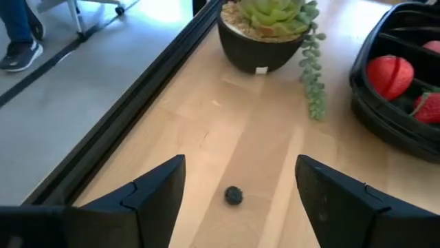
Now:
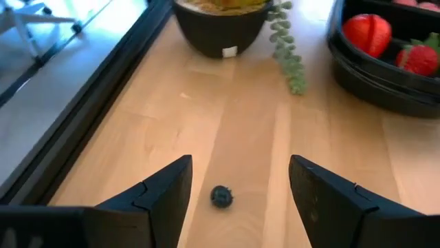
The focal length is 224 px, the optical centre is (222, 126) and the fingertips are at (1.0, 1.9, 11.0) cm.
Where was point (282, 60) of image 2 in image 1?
[307, 85]
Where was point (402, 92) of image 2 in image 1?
[409, 137]
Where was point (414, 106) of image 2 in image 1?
[418, 151]
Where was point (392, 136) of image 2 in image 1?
[394, 172]
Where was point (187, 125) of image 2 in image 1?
[214, 128]
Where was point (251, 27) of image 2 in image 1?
[284, 54]
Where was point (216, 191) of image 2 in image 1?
[230, 190]
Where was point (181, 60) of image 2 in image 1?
[217, 69]
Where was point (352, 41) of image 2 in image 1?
[372, 81]
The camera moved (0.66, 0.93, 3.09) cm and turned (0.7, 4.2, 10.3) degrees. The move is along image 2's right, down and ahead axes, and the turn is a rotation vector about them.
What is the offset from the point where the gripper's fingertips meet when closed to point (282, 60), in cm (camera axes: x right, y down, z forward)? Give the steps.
Same point in image 1: (307, 85)
Lens distortion: small
Without the rotation = (307, 85) rotated by (-0.7, -4.2, -10.3) degrees = (280, 76)
Shift in y = 76 − 60 = 16 px
Pixels from centre = 76 − 126 = -50 px
Depth = (focal length × move down − pixels from centre × move ahead) ÷ shift = (224 × 0.93 − (-50) × 3.09) ÷ 16 = (208.32 − (-154.5)) ÷ 16 = 362.82 ÷ 16 = 22.7 cm
Right of the camera ≈ 6.2 cm
Down from the camera ≈ -6.7 cm
From the fingertips = (right, down, depth) − fingertips = (6.2, -6.7, 22.7) − (1.0, 1.9, 11.0) = (5.2, -8.6, 11.7) cm
Would closing now pinch that exact spot? no
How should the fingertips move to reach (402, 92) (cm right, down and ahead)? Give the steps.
Same point in image 1: (409, 137)
Lens distortion: small
Without the rotation = (409, 137) rotated by (-0.7, -4.2, -10.3) degrees = (382, 109)
Shift in x = 382 − 402 = -20 px
Pixels from centre = 382 − 222 = 160 px
Depth = (focal length × move right − pixels from centre × move ahead) ÷ shift = (224 × 0.66 − 160 × 3.09) ÷ (-20) = (147.84 − 494.4) ÷ (-20) = -346.56 ÷ (-20) = 17.3 cm
Right of the camera ≈ 14.2 cm
Down from the camera ≈ -2.6 cm
From the fingertips = (right, down, depth) − fingertips = (14.2, -2.6, 17.3) − (1.0, 1.9, 11.0) = (13.2, -4.5, 6.3) cm
Would closing now pinch that exact spot? no
